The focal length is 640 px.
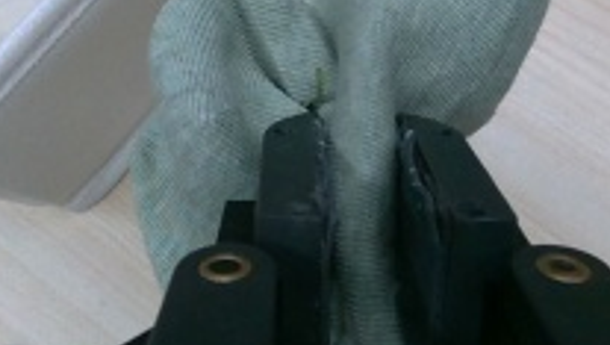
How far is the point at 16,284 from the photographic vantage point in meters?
0.253

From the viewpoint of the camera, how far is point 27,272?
0.253 m

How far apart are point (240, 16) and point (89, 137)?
0.394 feet

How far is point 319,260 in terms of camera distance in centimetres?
7.8

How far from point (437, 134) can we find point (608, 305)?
0.038 metres

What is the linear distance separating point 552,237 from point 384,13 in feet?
0.567

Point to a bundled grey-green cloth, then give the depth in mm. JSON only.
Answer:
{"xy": [349, 66], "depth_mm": 108}

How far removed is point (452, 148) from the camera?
0.093 m

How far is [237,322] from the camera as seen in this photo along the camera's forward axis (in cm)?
6.4

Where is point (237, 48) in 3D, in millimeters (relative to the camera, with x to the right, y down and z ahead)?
(-13, -23, 118)

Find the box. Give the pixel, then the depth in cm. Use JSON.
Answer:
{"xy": [19, 143], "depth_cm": 18.6}

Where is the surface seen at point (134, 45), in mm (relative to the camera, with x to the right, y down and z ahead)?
(-54, -41, 202)

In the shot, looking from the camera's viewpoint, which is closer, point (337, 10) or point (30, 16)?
point (337, 10)

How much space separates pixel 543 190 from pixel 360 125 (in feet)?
0.579

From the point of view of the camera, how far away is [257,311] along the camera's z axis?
6.5cm

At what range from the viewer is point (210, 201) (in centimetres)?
11.4

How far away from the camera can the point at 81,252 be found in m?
0.254

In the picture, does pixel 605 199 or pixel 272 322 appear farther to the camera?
pixel 605 199

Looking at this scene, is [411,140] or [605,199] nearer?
[411,140]
